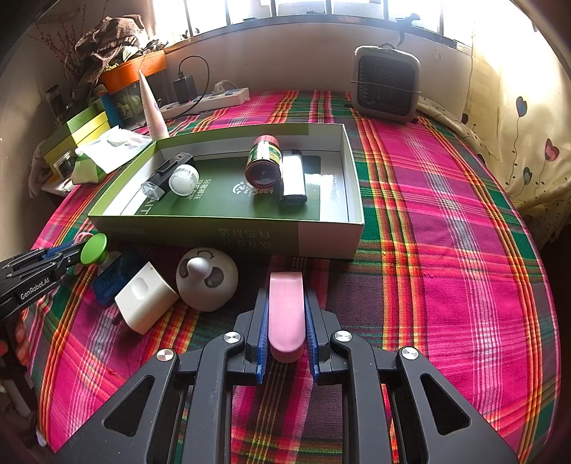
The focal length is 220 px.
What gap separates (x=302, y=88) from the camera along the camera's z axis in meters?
0.47

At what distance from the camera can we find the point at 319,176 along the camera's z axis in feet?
0.67

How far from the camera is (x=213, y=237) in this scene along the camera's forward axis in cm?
14.3

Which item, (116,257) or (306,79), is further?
(306,79)

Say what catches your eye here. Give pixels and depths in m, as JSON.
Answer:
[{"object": "box", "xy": [228, 232], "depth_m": 0.136}]

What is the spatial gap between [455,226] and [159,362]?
0.744 ft

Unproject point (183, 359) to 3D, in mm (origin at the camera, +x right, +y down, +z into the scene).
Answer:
(-38, 46, 68)

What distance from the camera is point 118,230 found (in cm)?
15.5

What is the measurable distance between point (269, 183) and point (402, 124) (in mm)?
289

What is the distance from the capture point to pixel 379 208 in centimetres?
17.3

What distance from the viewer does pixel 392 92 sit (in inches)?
10.41

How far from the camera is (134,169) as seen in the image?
210 mm

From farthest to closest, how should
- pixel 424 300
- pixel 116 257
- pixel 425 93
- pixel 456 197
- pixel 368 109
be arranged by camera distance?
pixel 425 93, pixel 368 109, pixel 456 197, pixel 116 257, pixel 424 300

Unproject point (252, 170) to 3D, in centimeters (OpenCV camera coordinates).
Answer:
(-2.7, -5.9, 18.0)

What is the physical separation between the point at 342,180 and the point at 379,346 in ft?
0.49

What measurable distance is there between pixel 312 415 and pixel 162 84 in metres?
0.86

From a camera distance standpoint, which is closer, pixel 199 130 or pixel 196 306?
pixel 196 306

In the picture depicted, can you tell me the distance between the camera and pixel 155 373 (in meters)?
0.06
